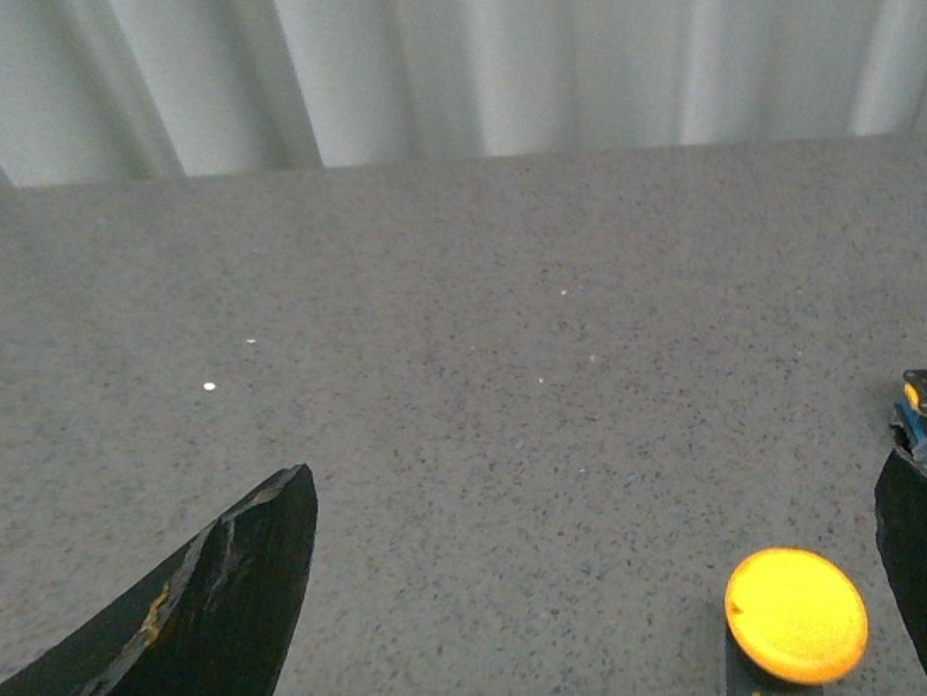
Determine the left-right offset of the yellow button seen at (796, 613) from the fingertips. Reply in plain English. Taken left-right from the claw, the yellow button seen at (796, 613) is located 2.7 in right.
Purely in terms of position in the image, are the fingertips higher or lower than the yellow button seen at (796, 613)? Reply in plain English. In the image, the fingertips appear higher than the yellow button seen at (796, 613).
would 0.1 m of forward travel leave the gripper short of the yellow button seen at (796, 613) no
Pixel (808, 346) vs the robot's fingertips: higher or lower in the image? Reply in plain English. In the image, pixel (808, 346) appears higher than the robot's fingertips.
